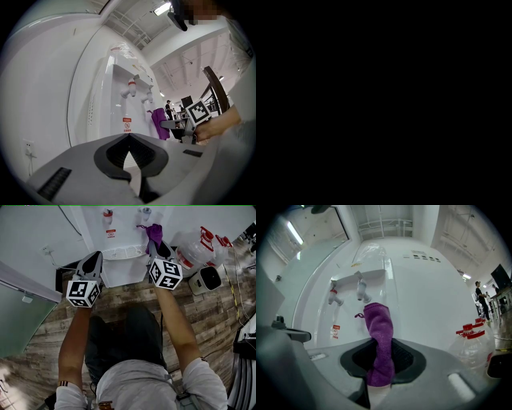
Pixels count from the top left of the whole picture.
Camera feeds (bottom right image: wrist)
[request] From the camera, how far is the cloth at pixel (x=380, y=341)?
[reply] 0.087 m
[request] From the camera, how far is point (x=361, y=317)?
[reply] 0.168 m
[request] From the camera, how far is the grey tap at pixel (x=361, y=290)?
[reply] 0.141 m
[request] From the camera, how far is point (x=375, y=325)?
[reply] 0.099 m
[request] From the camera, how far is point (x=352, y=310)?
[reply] 0.181 m
